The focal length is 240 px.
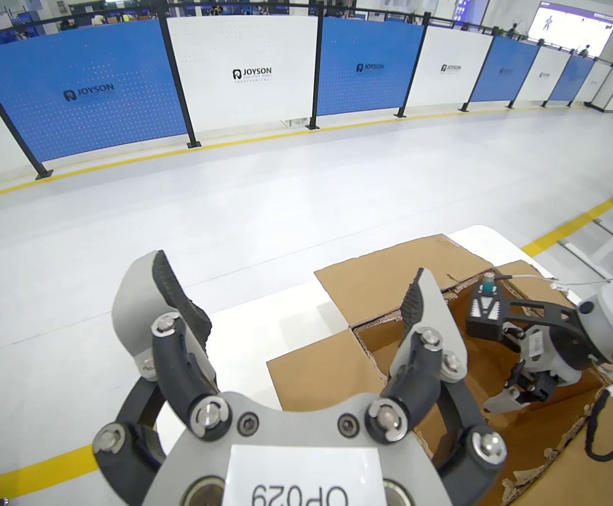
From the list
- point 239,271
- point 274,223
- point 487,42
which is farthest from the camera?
point 487,42

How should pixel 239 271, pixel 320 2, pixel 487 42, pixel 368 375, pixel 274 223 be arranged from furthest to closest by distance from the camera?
pixel 487 42
pixel 320 2
pixel 274 223
pixel 239 271
pixel 368 375

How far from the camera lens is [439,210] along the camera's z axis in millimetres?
1926

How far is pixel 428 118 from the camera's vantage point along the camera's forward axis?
3.46m

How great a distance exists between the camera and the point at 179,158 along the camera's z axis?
7.308ft

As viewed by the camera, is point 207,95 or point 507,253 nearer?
point 507,253

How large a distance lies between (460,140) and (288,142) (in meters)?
2.17

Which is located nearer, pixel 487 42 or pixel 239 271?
pixel 239 271

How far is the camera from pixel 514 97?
420.2 cm

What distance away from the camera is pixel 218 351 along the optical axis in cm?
44.5

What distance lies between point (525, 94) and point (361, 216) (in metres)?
5.18

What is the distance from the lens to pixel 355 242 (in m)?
1.60

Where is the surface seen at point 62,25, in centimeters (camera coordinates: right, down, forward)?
(-179.2, -169.6, 144.3)

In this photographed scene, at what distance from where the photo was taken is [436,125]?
326.3 cm

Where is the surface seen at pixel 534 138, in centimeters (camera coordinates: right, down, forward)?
(332.5, -166.5, 336.1)

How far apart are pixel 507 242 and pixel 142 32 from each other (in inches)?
106.88

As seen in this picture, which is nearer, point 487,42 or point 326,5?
point 326,5

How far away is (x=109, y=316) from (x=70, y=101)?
75.38 inches

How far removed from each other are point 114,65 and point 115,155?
2.640 feet

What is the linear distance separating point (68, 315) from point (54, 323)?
69 millimetres

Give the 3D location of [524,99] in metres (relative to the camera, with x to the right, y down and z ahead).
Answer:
(4.142, -2.917, 4.345)

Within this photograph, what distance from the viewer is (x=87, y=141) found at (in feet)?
6.41

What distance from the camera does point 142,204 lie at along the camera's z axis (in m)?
1.73
